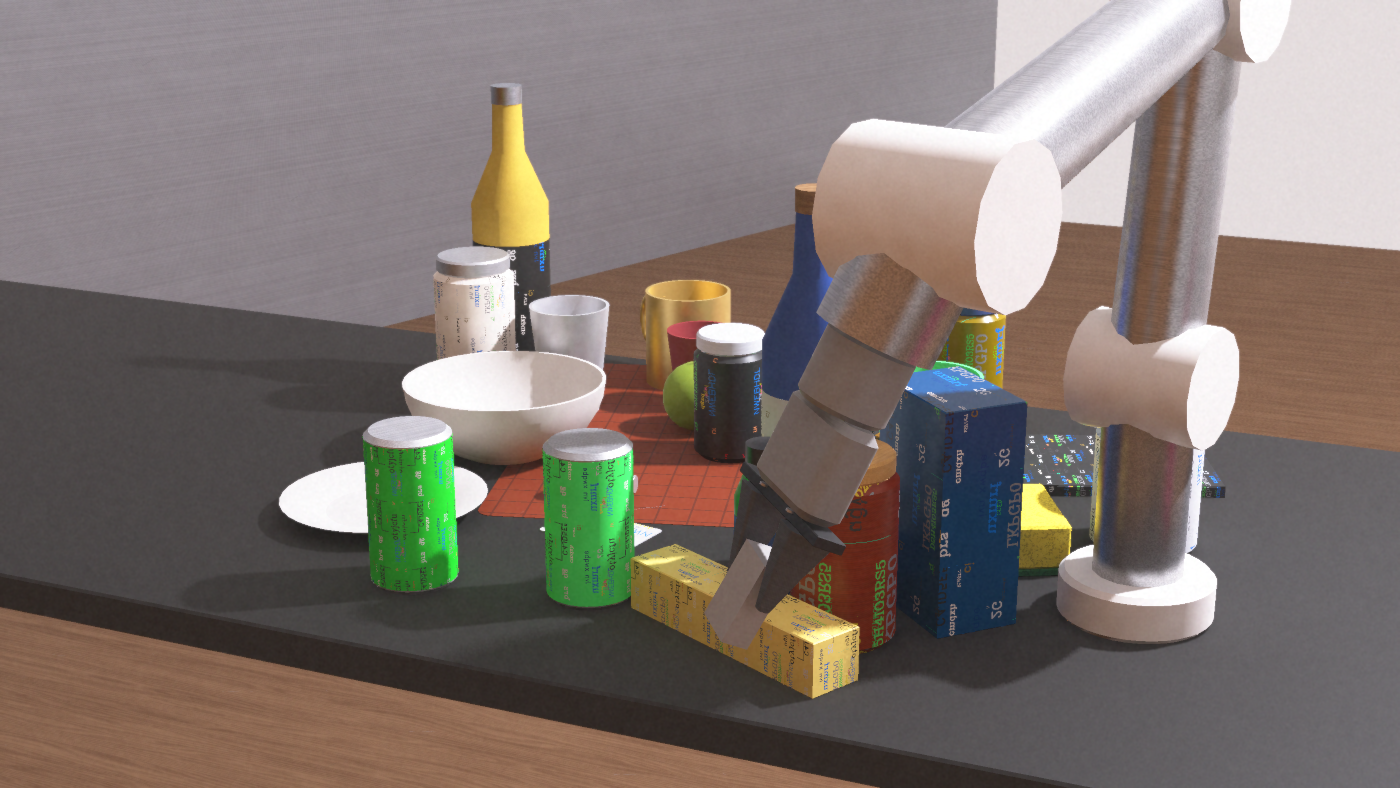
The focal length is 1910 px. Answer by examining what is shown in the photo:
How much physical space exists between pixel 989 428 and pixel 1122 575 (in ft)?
0.491

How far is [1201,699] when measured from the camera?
126.4 cm

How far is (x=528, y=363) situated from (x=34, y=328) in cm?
67.0

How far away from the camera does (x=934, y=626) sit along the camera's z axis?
1.354 meters

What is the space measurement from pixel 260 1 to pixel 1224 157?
3.564m

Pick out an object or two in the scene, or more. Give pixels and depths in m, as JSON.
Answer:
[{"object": "box", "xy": [958, 500], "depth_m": 1.326}, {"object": "bowl", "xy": [506, 391], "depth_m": 1.801}]

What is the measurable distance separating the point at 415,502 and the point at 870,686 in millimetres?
365

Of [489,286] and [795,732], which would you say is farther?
[489,286]

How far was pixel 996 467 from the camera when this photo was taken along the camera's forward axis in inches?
52.41

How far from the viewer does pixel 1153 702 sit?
1.260 metres

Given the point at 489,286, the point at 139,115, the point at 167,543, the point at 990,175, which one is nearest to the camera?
the point at 990,175

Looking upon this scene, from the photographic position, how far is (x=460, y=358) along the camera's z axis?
1788mm

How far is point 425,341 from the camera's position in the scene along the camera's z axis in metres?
2.080

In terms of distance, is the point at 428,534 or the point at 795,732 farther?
the point at 428,534

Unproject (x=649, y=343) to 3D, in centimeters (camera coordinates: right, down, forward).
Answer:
(-5.1, -5.1, 191.2)

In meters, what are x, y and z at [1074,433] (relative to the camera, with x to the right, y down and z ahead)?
(0.350, 0.037, 1.783)

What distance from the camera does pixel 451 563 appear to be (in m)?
1.438

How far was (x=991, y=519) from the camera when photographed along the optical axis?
4.404ft
